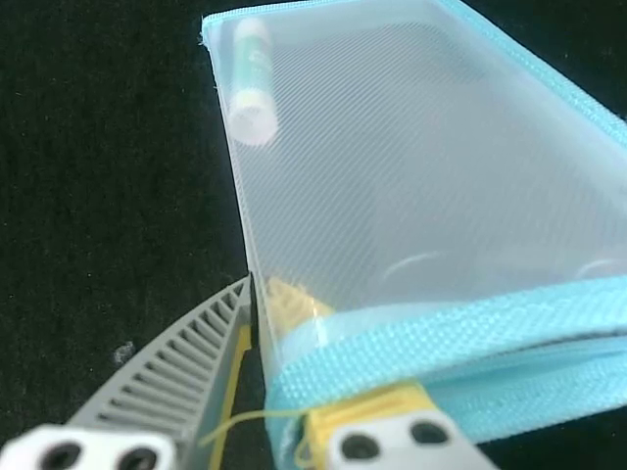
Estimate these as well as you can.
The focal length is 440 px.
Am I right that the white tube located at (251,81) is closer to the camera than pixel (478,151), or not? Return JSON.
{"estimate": false}
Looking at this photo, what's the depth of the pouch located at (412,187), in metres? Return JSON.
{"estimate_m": 0.215}
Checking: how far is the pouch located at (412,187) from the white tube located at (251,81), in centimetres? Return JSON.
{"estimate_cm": 12.3}
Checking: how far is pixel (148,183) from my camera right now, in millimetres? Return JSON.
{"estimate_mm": 289}
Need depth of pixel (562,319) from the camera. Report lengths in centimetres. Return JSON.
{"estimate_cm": 9.7}
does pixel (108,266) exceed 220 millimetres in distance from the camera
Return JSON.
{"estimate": true}
